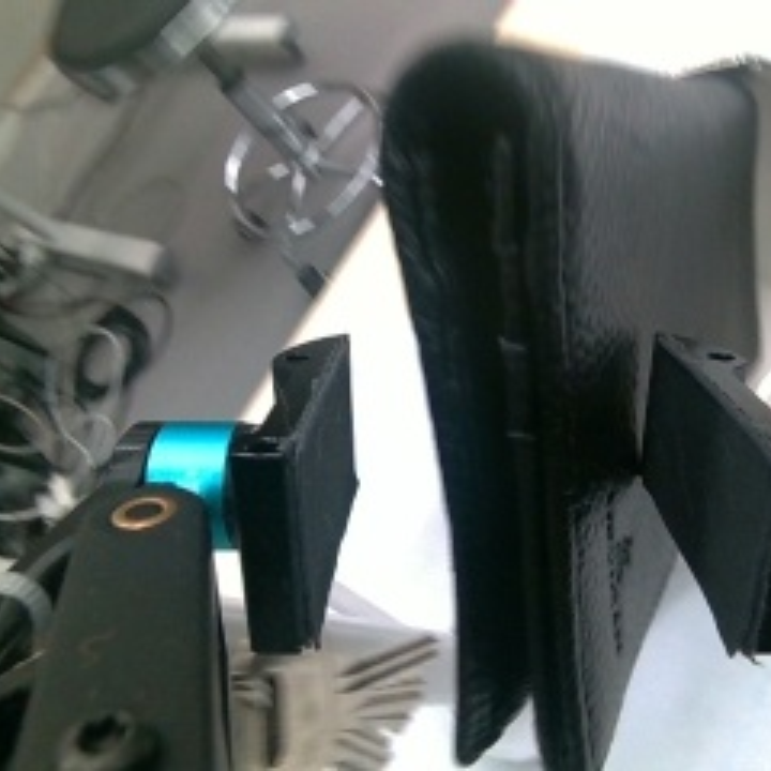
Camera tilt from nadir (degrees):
37
